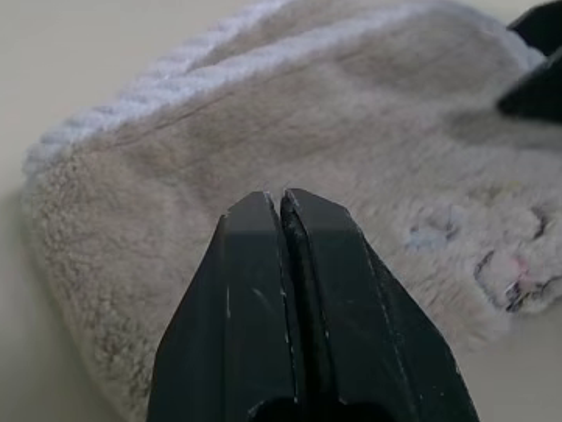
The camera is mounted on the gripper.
Which one is farther, camera-wise: pixel (307,391) or the towel at (375,133)?
A) pixel (307,391) B) the towel at (375,133)
=> B) the towel at (375,133)
Which one is farther, camera-wise: pixel (167,374) or pixel (105,130)?
A) pixel (105,130) B) pixel (167,374)
=> A) pixel (105,130)
Which one is farther, camera-wise: pixel (405,229) or pixel (483,112)?
A) pixel (483,112) B) pixel (405,229)
=> A) pixel (483,112)
How far away from the viewer does pixel (396,161) sit?
A) 9.5 cm B) 17.3 cm
=> B) 17.3 cm
How far are the towel at (375,133) and pixel (307,391) from each other?
A) 41.6 cm B) 12.6 cm C) 22.9 cm
=> B) 12.6 cm
Find the distance between pixel (347,75) and the camera.
A) 19.0 cm B) 11.1 cm
=> A) 19.0 cm
